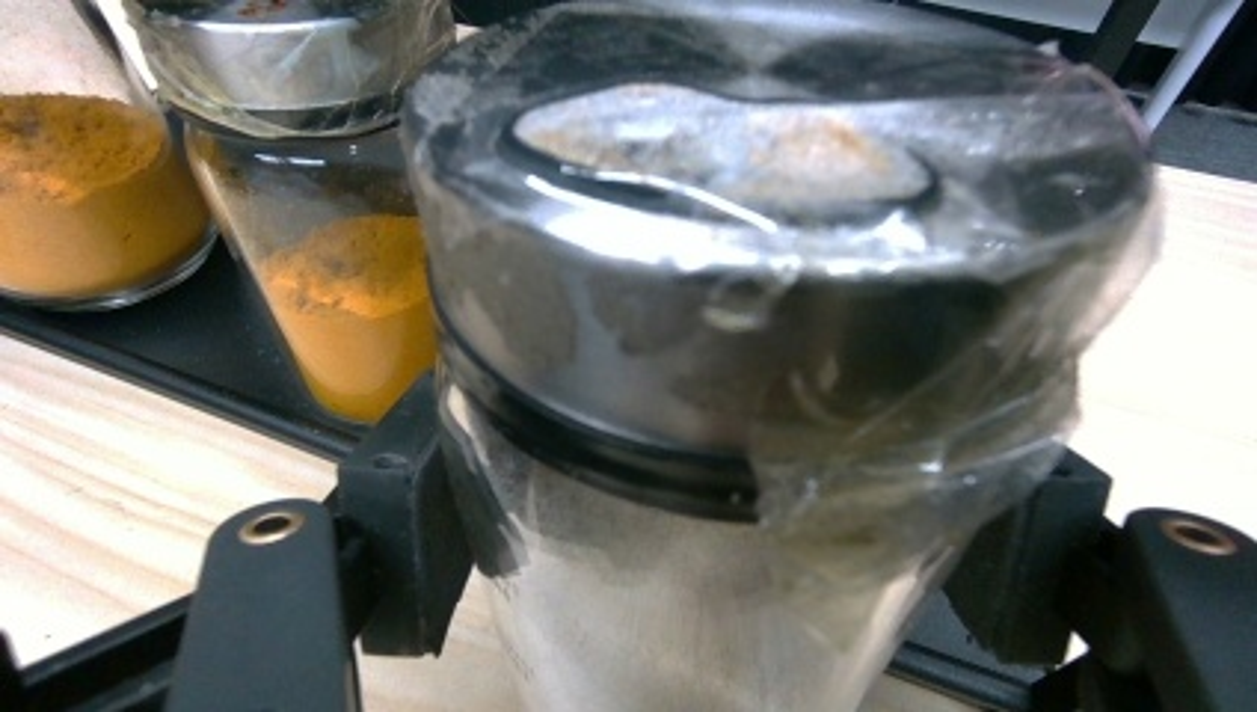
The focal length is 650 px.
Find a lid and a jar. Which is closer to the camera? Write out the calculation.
Lid: at (280, 66), depth ≈ 10.9 cm
Jar: at (108, 235), depth ≈ 18.7 cm
Compare the depths: 10.9 < 18.7
Closer to the camera: lid
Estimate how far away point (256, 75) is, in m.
0.110
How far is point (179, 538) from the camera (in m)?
0.166
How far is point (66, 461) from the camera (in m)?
0.181
